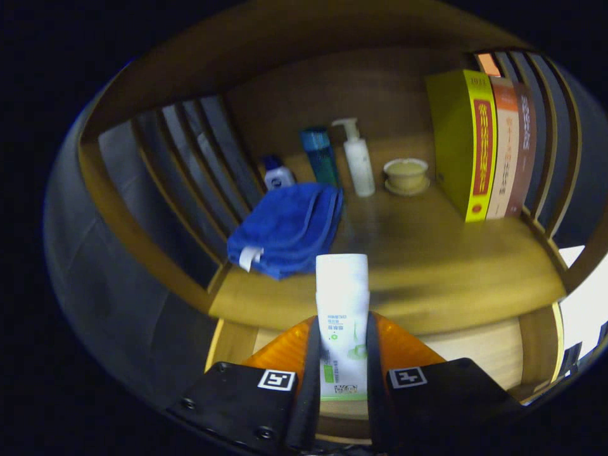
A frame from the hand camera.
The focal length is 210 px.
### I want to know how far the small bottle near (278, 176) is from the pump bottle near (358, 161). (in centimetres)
roughly 16.9 cm

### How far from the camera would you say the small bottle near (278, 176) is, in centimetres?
Somewhere near 42.5 cm.

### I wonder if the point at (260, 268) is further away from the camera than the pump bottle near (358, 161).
no

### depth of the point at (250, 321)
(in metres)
The point at (250, 321) sits about 0.244 m away.

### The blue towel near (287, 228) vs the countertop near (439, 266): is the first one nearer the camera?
no

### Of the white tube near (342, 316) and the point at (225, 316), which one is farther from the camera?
That would be the point at (225, 316).

